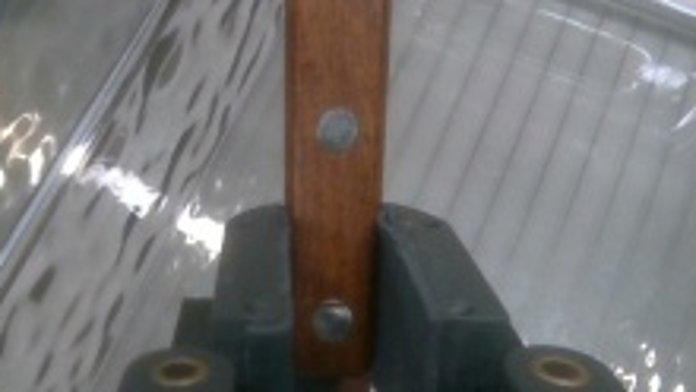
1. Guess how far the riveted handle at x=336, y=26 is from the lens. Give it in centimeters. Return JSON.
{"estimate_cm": 8.2}
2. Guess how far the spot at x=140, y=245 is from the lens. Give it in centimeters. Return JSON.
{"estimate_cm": 17.2}
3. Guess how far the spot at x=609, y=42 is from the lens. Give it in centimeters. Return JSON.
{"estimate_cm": 22.5}
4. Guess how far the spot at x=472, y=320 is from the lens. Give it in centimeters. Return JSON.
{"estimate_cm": 7.1}
